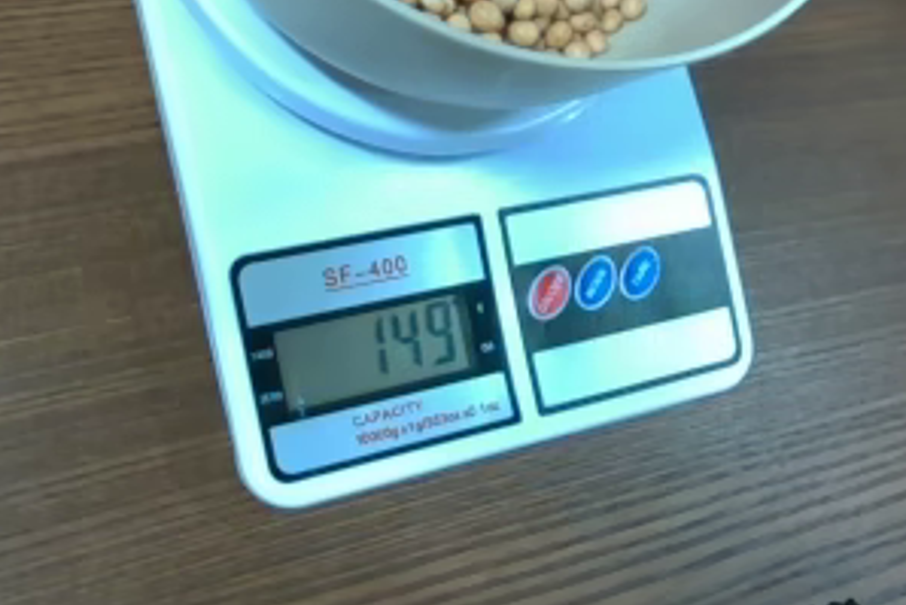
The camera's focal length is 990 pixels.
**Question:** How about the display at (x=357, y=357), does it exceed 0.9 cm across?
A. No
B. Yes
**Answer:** B

